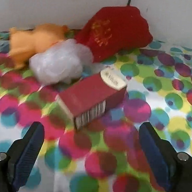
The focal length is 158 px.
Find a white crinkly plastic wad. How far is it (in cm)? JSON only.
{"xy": [58, 62], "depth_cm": 14.9}
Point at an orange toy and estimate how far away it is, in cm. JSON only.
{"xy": [29, 42], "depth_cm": 17.4}
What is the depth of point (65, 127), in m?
0.146
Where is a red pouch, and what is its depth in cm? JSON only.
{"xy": [115, 34], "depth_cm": 18.0}
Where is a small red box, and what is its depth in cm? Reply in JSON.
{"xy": [92, 101], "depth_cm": 13.4}
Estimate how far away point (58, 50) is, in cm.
15.1
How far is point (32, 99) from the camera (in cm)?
16.5
